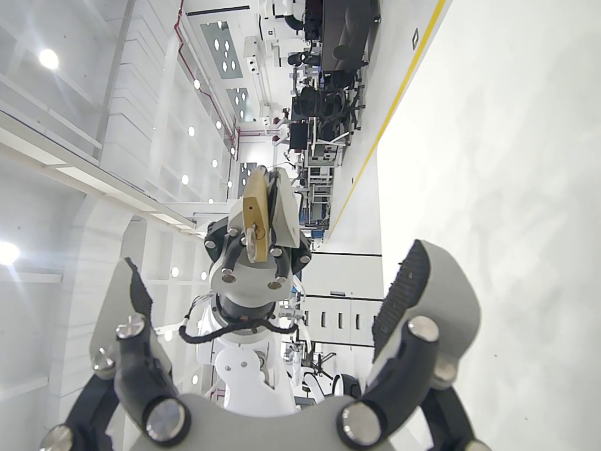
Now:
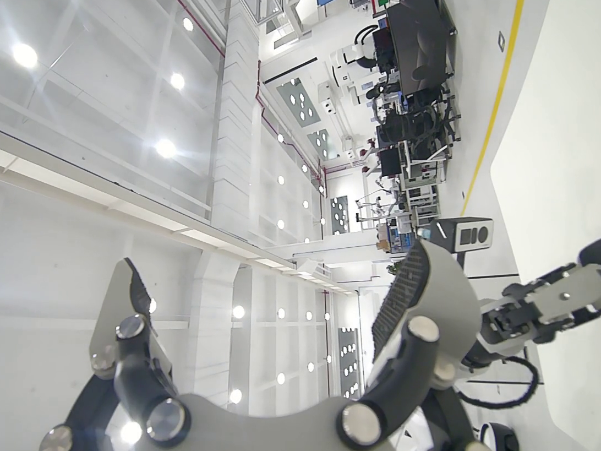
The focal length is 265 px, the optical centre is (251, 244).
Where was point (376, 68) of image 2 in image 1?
[302, 32]
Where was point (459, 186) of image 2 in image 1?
[351, 173]
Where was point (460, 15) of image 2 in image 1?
[388, 4]
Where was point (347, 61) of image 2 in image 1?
[275, 14]
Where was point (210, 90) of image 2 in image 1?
[119, 1]
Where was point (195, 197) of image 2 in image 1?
[81, 129]
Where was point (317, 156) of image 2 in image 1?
[233, 115]
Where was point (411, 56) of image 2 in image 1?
[336, 32]
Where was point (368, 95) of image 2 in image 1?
[289, 60]
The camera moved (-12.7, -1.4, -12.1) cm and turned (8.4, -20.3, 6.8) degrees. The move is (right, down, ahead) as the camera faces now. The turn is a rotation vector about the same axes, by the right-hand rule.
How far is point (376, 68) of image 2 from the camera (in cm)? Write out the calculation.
In image 1: (302, 32)
Lens distortion: too large to triangulate
Depth ≈ 349.3 cm
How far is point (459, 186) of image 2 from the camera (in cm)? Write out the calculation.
In image 1: (351, 173)
Lens distortion: too large to triangulate
Depth ≈ 390.5 cm
